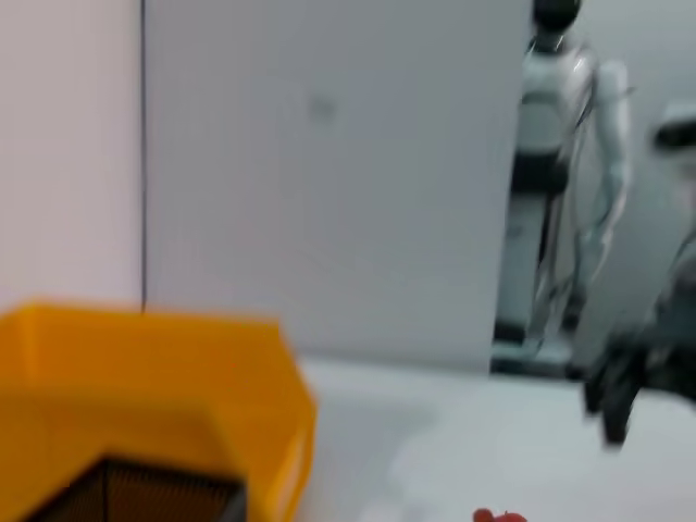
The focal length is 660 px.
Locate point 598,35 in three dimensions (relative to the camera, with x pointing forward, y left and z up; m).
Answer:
(2.078, -0.800, 0.710)

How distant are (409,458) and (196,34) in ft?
1.57

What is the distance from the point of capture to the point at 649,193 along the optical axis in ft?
8.61

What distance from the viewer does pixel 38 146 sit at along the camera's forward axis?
54.9 centimetres

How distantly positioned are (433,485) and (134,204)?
440mm

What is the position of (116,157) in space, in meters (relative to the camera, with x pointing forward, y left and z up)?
(0.660, 0.221, 0.105)

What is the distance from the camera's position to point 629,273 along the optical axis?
2707 millimetres

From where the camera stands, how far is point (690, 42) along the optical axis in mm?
2080

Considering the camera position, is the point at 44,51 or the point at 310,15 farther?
the point at 310,15

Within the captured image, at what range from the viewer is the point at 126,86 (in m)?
0.66

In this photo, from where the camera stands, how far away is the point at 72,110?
1.908 feet

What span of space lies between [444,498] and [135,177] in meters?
0.46

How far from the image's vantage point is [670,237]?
2.65 m

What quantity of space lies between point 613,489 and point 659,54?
6.583 feet

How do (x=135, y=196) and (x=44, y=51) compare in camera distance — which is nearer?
(x=44, y=51)

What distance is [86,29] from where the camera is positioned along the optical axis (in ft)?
1.91

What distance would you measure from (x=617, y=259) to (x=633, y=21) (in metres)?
0.99

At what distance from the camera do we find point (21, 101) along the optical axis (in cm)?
52.3

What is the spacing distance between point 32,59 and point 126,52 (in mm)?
136

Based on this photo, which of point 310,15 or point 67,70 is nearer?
point 67,70

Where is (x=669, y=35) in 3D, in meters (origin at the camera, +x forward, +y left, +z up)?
(2.074, -1.019, 0.709)
